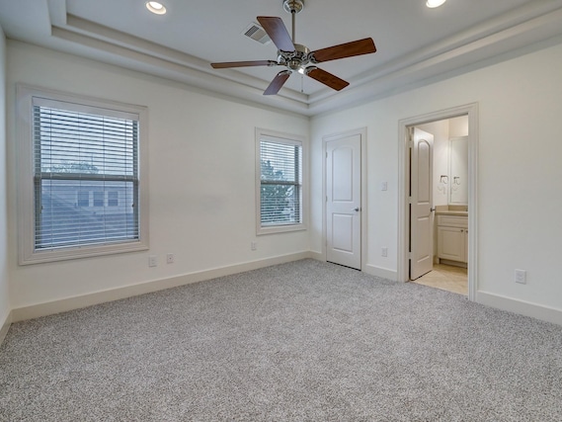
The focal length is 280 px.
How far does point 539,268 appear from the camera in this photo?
8.21ft

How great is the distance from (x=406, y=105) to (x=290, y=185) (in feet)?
7.08

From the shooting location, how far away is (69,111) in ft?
9.57

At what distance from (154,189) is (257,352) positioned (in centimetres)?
230

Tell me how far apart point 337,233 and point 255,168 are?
5.53 feet

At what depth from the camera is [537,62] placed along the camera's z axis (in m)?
2.46

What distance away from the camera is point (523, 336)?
2175 mm

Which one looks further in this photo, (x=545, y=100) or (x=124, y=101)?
(x=124, y=101)

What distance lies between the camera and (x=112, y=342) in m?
2.27

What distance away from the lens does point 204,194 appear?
3827 millimetres

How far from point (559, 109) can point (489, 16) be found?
103cm

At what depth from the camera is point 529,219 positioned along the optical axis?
255cm

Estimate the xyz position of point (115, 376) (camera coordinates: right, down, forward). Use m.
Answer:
(-1.06, 1.06, 1.84)

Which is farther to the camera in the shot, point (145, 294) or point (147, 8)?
point (145, 294)

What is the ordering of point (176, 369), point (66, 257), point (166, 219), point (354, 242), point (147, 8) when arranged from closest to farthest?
point (176, 369), point (147, 8), point (66, 257), point (166, 219), point (354, 242)

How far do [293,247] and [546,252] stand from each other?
327cm

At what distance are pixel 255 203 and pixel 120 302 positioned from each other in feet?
7.02

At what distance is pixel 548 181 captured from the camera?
95.6 inches

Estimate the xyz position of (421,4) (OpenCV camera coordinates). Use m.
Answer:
(1.16, -1.70, 2.25)

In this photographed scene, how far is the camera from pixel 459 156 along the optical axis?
4745 millimetres

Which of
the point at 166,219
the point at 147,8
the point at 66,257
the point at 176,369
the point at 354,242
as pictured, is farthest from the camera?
the point at 354,242

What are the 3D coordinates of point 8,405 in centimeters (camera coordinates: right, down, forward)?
(-148, 106, 160)

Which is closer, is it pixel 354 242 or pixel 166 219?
pixel 166 219
